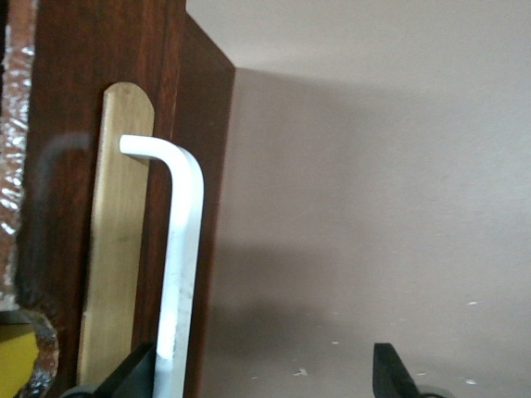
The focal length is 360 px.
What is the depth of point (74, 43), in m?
0.126
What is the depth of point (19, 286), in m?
0.114
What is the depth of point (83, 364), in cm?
13.9
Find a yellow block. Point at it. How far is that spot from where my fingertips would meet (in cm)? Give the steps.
Where the fingertips would meet: at (267, 361), depth ~ 16.4 cm
Yellow block: at (14, 351), depth ~ 13.4 cm
Forward = object depth - fingertip depth = 13.4 - 16.4 = -3.0 cm
Right of the fingertips ~ -9.3 cm
Down from the fingertips ~ -1.5 cm
Distance = sqrt(forward**2 + right**2 + down**2) = sqrt((-3.0)**2 + (-9.3)**2 + (-1.5)**2) = 9.9 cm
